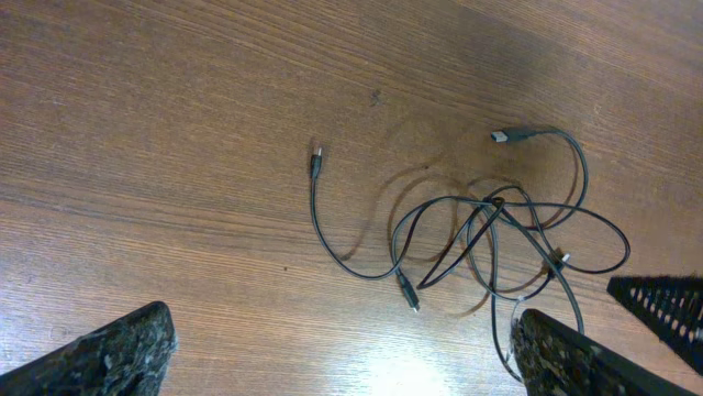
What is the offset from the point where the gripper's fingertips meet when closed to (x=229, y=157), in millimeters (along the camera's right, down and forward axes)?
(-105, -69, 212)

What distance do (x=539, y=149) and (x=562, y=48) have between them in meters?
0.112

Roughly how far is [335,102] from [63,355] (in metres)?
0.290

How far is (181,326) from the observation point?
12.14 inches

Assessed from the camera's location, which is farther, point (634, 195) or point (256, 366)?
point (634, 195)

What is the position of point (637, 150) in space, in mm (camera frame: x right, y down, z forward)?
(345, -59, 428)

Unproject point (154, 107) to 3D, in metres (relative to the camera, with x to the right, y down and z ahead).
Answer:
(-0.161, -0.074, 0.288)

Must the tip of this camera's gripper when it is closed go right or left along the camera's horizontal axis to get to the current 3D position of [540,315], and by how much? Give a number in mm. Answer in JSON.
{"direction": "right", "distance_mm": 48}

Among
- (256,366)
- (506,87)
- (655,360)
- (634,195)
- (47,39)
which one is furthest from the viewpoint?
(655,360)

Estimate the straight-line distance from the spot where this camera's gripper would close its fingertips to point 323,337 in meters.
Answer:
0.269

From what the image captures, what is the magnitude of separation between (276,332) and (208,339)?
2.34 inches

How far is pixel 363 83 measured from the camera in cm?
33.2

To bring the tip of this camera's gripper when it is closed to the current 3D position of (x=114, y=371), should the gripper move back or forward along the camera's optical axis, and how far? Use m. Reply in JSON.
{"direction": "back", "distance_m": 0.024}

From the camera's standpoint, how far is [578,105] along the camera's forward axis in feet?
1.308

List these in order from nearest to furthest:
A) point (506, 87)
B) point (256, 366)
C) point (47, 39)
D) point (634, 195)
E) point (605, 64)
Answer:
1. point (47, 39)
2. point (256, 366)
3. point (506, 87)
4. point (605, 64)
5. point (634, 195)

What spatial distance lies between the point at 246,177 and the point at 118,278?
0.133 meters

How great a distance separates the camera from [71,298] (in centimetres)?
28.5

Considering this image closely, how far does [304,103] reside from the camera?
0.320 m

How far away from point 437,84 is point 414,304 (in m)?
0.221

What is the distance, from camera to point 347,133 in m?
0.333

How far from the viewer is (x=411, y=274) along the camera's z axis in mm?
363

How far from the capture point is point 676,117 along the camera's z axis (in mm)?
439

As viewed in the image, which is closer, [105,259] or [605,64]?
[105,259]

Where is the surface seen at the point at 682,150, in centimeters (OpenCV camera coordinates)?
(41.7, -6.1, 44.7)

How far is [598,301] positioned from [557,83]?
0.267 metres

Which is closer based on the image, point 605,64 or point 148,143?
point 148,143

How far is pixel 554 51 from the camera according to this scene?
1.261 feet
